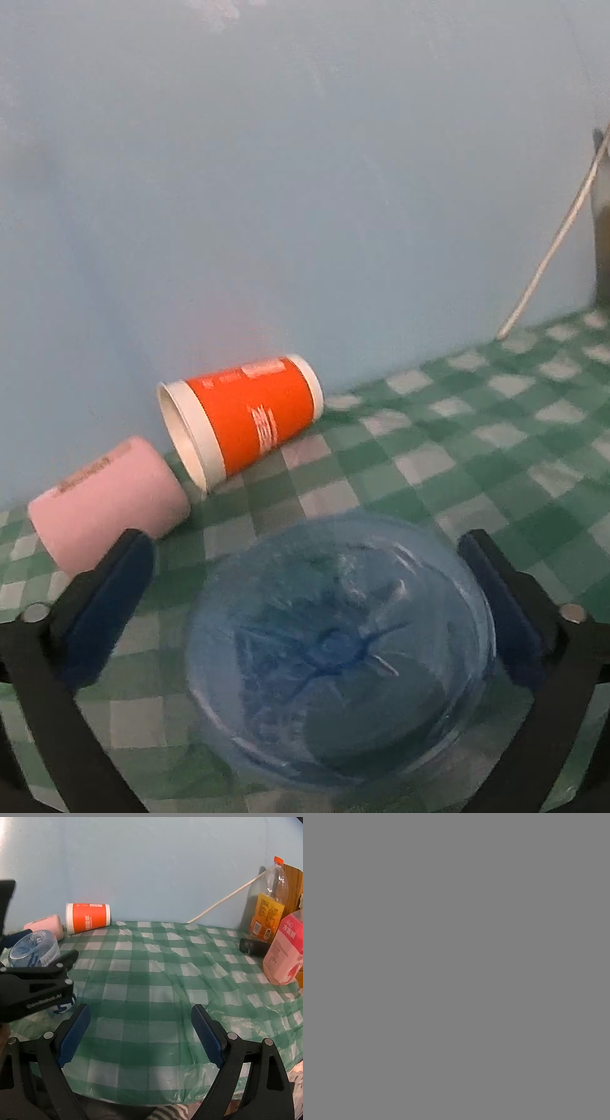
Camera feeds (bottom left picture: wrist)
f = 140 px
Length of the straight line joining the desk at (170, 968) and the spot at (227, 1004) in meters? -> 0.119m
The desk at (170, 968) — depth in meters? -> 0.259m
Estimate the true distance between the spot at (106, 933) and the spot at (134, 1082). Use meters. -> 0.323m
